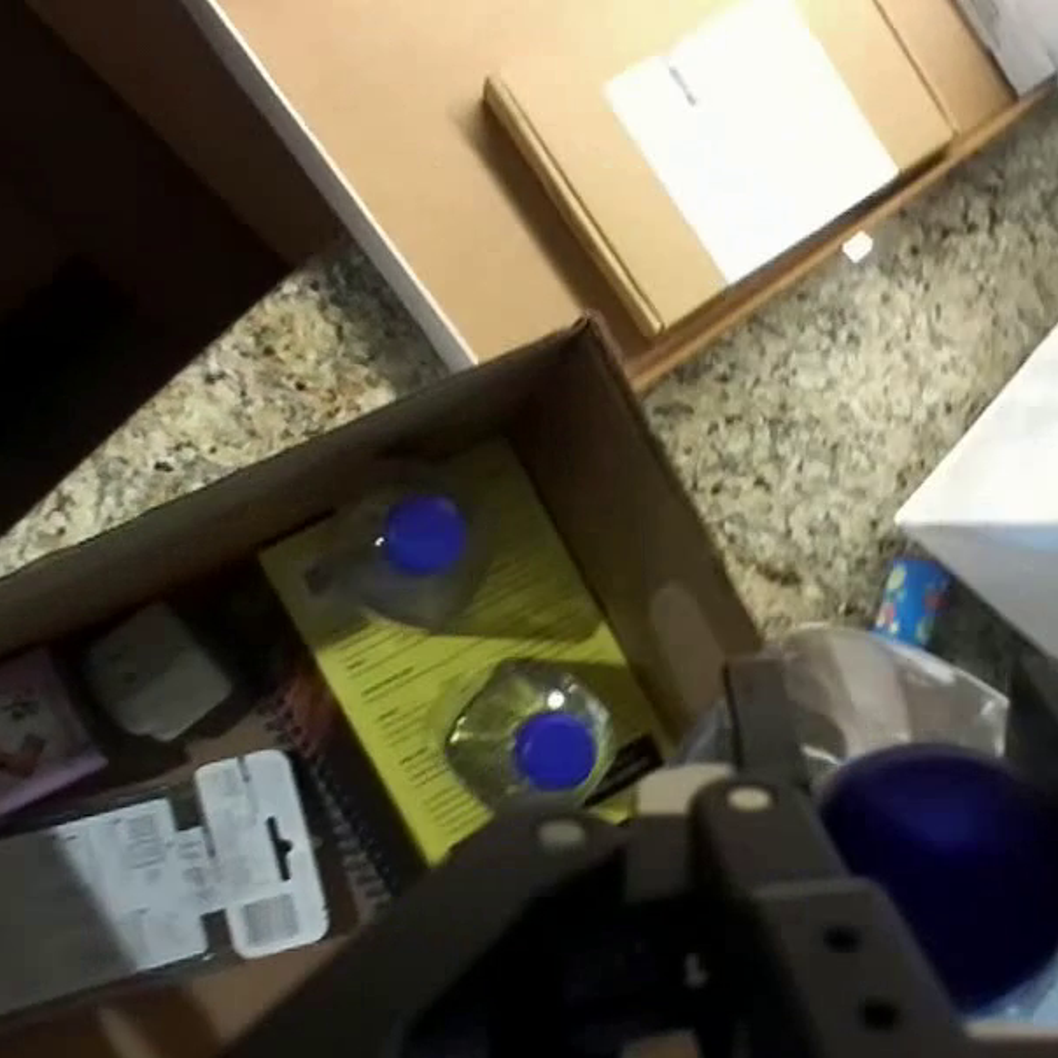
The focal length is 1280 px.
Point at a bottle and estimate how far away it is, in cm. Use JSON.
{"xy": [533, 729], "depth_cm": 47.9}
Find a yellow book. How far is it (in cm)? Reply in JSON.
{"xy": [400, 671], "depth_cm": 64.1}
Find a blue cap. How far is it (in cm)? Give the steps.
Location: (424, 528)
Opposite edges: (380, 535), (466, 535)
Size in the image = 466 − 380 = 86 px
Physical size ≈ 3.1 cm
Depth = focal length × physical size ÷ size in the image = 1280 × 3.1 ÷ 86 = 46.1 cm
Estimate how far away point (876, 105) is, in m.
0.75
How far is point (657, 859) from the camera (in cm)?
12.8
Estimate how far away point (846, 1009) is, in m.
0.09
